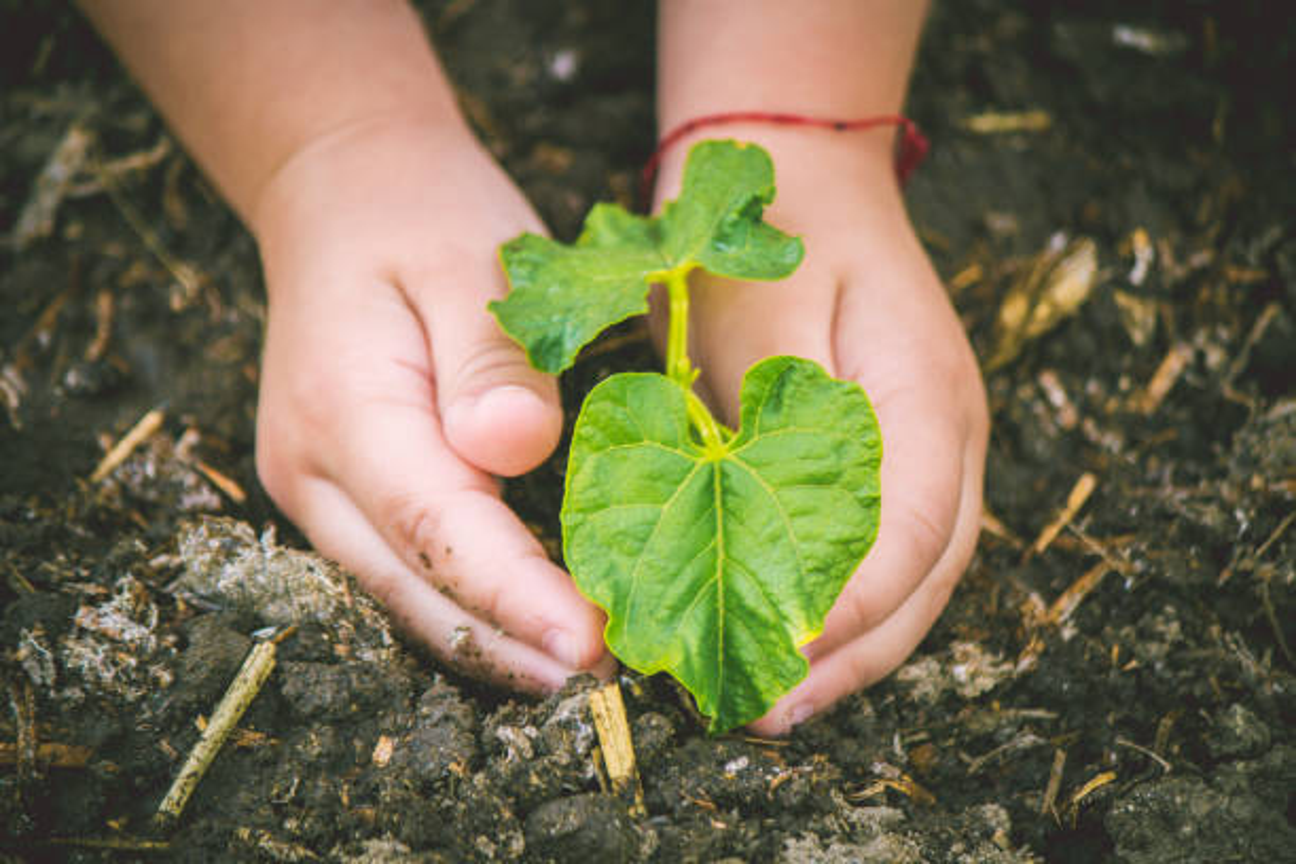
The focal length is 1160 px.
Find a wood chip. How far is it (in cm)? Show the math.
Location: (617, 744)
Edge pixels: (602, 687), (636, 814)
Size in pixels = √((636 - 602)² + (814 - 687)²) = 131 px
True size ≈ 1.9 cm
Depth = focal length × true size / size in pixels = 1160 × 1.9 / 131 = 16.8 cm
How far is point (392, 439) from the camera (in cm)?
18.8
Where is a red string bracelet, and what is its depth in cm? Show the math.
Location: (903, 151)
Edge pixels: (657, 142), (922, 134)
Size in pixels = √((922 - 657)² + (142 - 134)²) = 265 px
True size ≈ 5.5 cm
Depth = focal length × true size / size in pixels = 1160 × 5.5 / 265 = 24.1 cm
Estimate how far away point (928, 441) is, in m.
0.190
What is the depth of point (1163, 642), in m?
0.193
